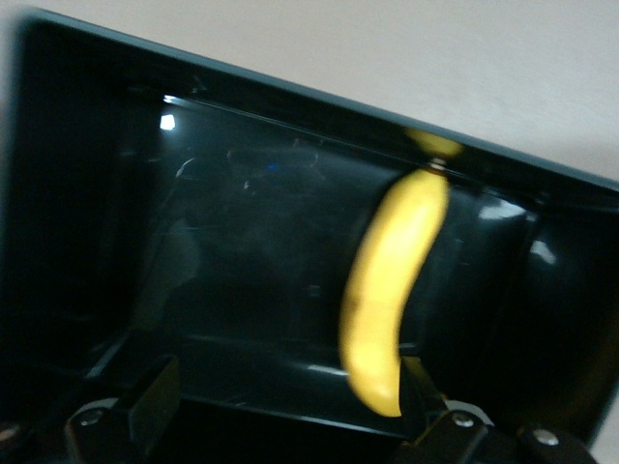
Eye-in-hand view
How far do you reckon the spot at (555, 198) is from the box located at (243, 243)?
217 mm or so.
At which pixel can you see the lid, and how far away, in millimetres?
I can't spot any lid.
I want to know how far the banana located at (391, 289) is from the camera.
It's about 240 mm away.
